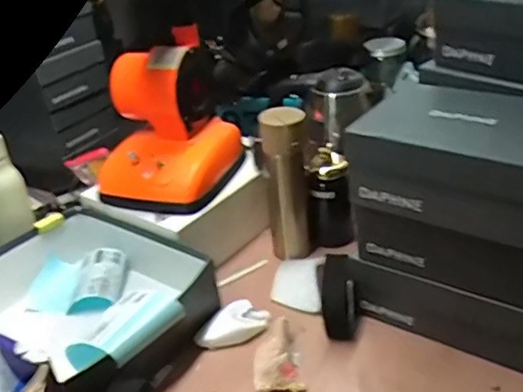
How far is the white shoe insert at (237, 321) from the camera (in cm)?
75.0
